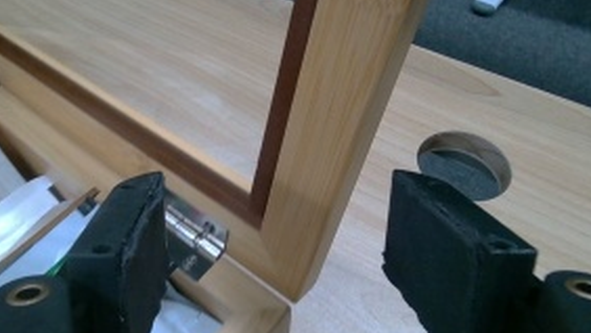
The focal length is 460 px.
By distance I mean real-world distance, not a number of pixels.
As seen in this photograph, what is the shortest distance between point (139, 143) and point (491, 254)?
116 mm

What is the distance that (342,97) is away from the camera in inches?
3.88

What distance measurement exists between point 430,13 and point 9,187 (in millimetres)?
1506

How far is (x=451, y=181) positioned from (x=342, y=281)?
90 mm

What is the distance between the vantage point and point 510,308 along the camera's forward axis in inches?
2.94

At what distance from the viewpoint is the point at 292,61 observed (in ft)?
0.33

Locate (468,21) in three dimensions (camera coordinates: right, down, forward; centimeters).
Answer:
(52.3, -44.4, 147.6)

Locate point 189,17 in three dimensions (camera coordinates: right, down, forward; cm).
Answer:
(-8.3, -11.6, 34.8)

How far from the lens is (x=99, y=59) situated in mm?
314

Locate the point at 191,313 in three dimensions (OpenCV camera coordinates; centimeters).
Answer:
(-3.4, 4.8, 14.6)

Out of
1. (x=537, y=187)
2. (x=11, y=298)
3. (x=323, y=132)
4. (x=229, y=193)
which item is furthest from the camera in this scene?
(x=537, y=187)

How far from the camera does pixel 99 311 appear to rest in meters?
0.07

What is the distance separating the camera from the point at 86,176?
15.8 cm

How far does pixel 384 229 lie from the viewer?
0.782 feet

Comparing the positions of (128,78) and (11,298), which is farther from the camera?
(128,78)

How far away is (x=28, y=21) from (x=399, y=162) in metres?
0.30

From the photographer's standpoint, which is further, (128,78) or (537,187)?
(128,78)

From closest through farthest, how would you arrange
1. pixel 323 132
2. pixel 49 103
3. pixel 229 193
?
1. pixel 323 132
2. pixel 229 193
3. pixel 49 103

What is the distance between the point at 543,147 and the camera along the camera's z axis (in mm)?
278

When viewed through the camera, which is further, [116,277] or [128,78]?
[128,78]

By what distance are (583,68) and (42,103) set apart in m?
1.49

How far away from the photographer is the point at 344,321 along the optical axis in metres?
0.21
